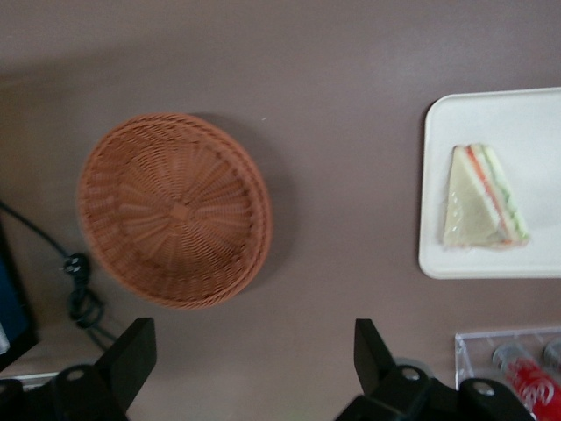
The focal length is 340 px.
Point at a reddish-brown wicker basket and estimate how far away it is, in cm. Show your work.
Position in the image: (173, 201)
Opposite edges: (103, 138), (248, 283)
Size in pixels = sqrt((248 - 103)^2 + (283 - 138)^2) = 205 px
True size: about 28.7 cm
Depth = focal length * true size / size in pixels = 340 * 28.7 / 205 = 47.6 cm
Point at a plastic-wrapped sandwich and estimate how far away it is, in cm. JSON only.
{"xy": [484, 218], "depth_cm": 41.7}
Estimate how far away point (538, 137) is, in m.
0.46
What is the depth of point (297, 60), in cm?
46.4
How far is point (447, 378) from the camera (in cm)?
57.3
